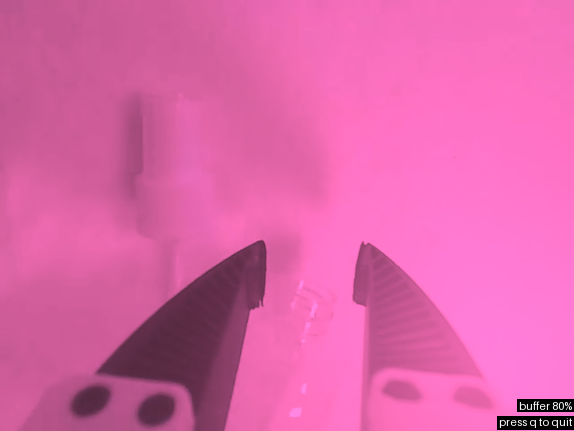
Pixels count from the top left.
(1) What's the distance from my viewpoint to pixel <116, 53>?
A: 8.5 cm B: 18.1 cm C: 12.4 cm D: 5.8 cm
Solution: C
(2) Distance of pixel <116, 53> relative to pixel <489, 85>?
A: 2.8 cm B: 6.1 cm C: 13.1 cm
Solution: C
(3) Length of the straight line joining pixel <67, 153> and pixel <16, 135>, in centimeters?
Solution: 1.5 cm
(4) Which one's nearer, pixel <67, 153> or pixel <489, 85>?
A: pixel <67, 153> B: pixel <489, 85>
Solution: A
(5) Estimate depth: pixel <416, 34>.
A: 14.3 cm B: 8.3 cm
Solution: A
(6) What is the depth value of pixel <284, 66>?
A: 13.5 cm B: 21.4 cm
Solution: A
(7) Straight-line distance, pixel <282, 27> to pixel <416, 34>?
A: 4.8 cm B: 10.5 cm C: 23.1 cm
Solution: A
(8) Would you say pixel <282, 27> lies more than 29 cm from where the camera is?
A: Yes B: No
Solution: B
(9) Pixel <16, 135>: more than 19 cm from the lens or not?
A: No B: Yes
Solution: A
